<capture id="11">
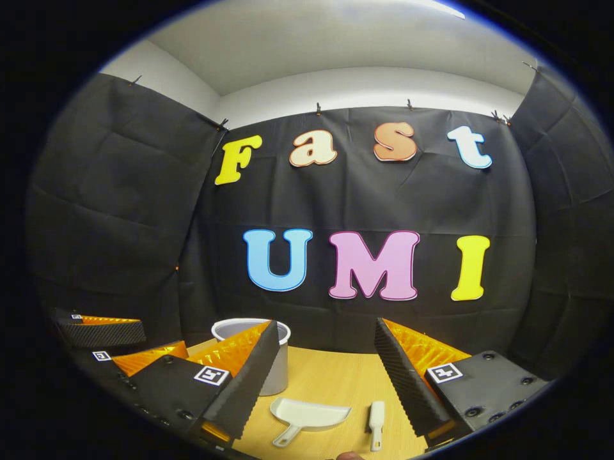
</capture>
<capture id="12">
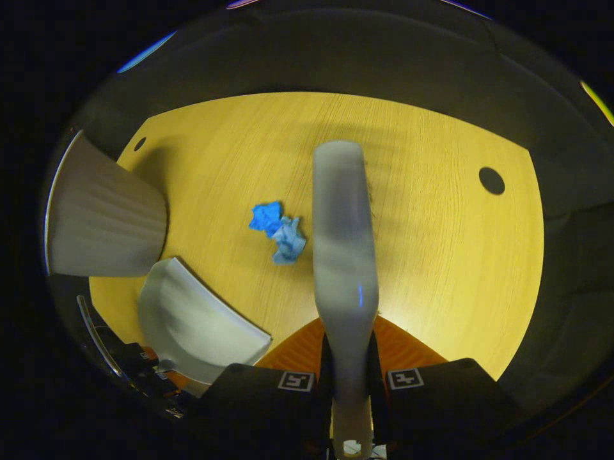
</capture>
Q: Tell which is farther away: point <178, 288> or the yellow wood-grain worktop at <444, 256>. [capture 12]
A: point <178, 288>
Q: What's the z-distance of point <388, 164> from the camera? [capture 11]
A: about 0.879 m
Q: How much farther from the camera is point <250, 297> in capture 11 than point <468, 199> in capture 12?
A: 0.800 m
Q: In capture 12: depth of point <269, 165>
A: about 0.309 m
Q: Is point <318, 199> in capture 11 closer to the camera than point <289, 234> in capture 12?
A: no
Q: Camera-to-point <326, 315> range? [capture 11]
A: about 0.882 m
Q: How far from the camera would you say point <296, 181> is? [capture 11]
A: about 1.048 m
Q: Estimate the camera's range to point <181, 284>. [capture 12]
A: about 0.291 m
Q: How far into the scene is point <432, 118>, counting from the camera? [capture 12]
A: about 0.284 m
